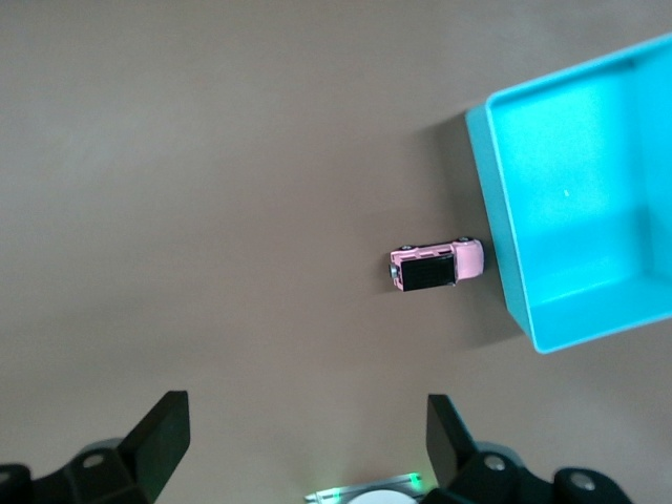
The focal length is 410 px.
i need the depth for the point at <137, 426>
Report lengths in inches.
5
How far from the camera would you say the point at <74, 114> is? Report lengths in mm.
516
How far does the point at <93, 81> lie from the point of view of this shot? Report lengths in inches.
20
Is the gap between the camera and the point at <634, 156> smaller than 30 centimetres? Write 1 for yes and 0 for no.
0
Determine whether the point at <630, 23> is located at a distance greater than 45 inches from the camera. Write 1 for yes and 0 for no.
0
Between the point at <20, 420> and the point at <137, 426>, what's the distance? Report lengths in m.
0.70
